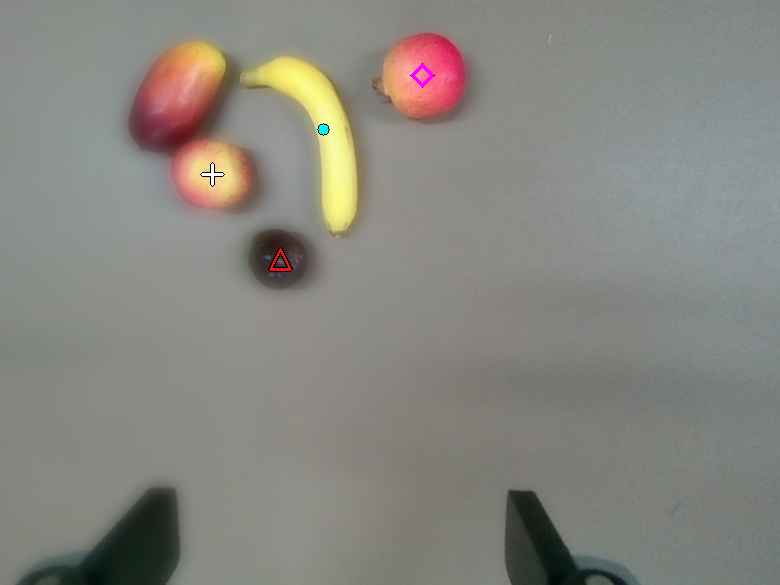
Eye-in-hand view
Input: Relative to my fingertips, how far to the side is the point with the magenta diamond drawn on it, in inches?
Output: right 2.0 in
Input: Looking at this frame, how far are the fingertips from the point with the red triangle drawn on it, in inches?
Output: 16.4 in
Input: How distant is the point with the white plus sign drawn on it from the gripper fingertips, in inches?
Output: 17.3 in
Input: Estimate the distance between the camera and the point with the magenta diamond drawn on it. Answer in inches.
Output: 19.7 in
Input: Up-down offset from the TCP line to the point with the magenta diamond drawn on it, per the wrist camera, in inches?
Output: up 9.5 in
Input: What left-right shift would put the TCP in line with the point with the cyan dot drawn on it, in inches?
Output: left 1.7 in
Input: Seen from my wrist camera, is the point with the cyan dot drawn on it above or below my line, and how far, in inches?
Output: up 7.9 in
